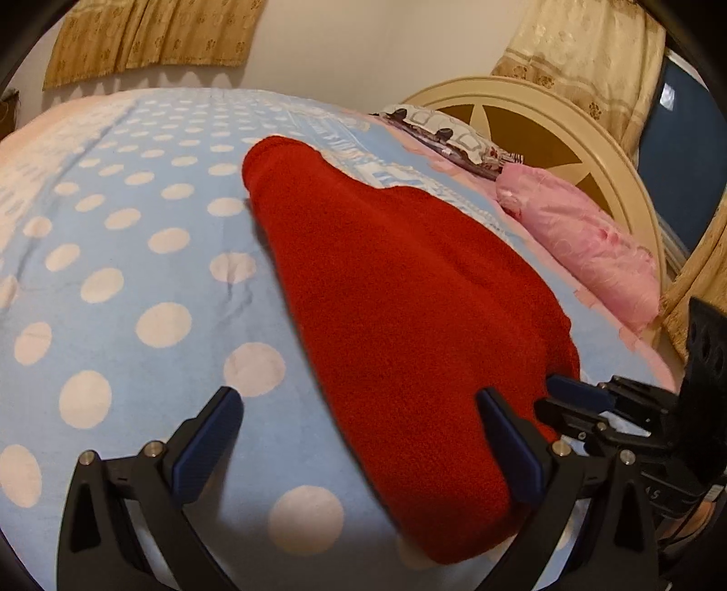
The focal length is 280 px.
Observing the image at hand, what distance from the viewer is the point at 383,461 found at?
9.7 centimetres

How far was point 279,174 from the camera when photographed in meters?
0.169

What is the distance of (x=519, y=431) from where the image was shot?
0.249 ft

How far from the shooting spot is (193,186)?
20.2cm

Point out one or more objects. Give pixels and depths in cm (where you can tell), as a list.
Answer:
- cream round headboard (567,136)
- patterned pillow (450,132): 84.9 cm
- pink pillow (586,255): 45.9 cm
- light blue blanket (136,255): 13.5 cm

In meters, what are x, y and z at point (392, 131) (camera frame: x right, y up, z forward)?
(0.130, 0.639, 0.838)

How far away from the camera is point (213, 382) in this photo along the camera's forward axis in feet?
0.365

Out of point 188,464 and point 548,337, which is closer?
point 188,464

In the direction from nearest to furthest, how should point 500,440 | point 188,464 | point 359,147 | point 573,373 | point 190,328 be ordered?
point 188,464
point 500,440
point 190,328
point 573,373
point 359,147

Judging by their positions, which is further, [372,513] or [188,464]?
[372,513]

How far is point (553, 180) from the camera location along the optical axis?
20.79 inches

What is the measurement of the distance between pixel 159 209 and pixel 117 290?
89 millimetres

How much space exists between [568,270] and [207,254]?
0.689 meters

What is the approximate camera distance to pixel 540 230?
0.529m

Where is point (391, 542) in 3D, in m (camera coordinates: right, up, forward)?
(0.015, -0.099, 0.088)

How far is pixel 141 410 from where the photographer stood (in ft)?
0.284

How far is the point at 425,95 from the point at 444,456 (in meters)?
1.788

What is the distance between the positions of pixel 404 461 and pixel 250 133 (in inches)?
17.51
